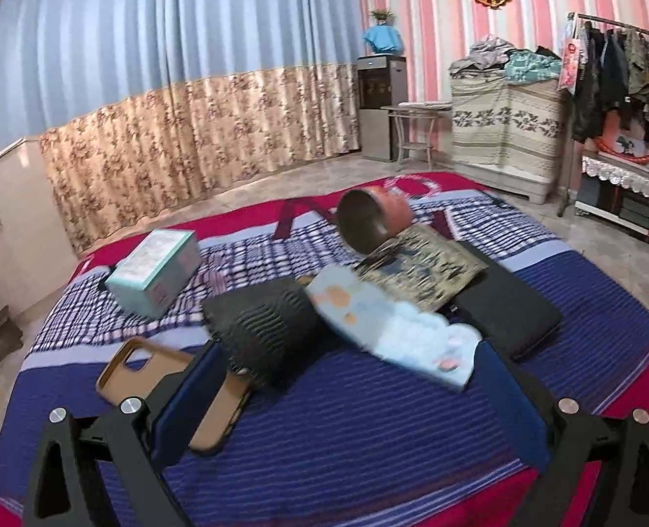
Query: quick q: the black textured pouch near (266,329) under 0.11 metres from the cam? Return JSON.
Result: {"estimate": false}
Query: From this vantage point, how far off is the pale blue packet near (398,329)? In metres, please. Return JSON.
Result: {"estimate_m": 0.236}
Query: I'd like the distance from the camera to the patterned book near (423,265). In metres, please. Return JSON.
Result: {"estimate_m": 0.275}
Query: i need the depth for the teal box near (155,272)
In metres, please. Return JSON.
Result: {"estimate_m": 0.282}
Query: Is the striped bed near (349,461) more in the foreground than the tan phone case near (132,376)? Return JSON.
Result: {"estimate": true}
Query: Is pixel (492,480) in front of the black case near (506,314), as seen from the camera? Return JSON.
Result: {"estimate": true}
